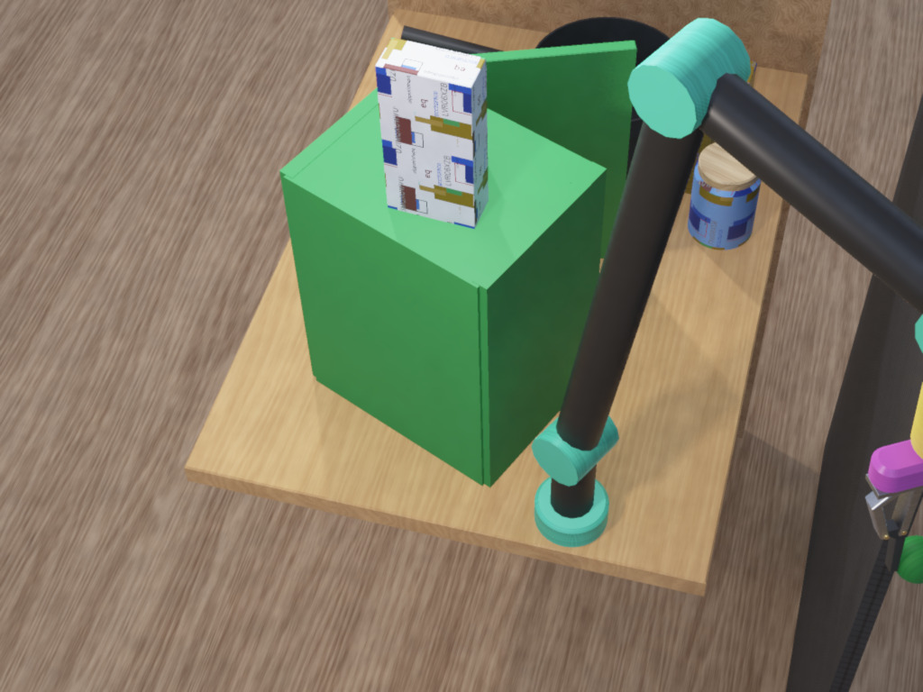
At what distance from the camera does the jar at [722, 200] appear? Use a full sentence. The camera's distance to the jar at [722, 200] comes out to 1.85 m.
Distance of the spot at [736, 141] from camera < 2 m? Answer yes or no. Yes.
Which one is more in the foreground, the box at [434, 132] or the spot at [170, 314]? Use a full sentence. For the box at [434, 132] versus the spot at [170, 314], closer to the camera is the box at [434, 132].
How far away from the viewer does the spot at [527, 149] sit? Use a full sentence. The spot at [527, 149] lies at roughly 1.57 m from the camera.
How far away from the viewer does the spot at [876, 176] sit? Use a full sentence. From where the picture was taken, the spot at [876, 176] is about 3.19 m away.
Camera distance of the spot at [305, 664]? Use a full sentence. Judging by eye, the spot at [305, 664] is 2.54 m from the camera.
